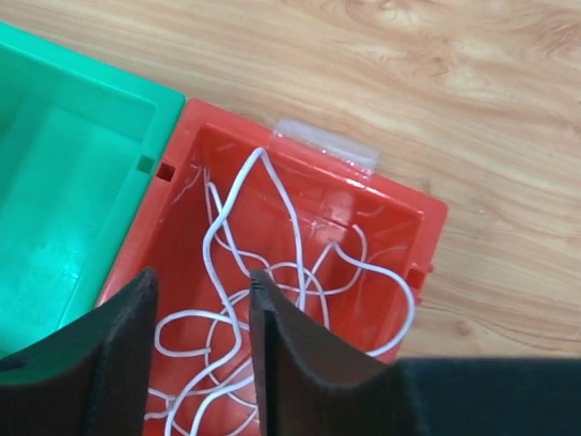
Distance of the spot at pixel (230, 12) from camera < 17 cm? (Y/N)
N
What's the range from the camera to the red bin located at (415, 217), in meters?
0.202 m
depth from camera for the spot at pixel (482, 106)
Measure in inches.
11.7 in
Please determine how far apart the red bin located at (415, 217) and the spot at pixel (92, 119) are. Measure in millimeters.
181 mm
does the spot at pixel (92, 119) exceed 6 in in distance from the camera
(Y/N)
Y
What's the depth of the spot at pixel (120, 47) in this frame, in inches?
10.7 in
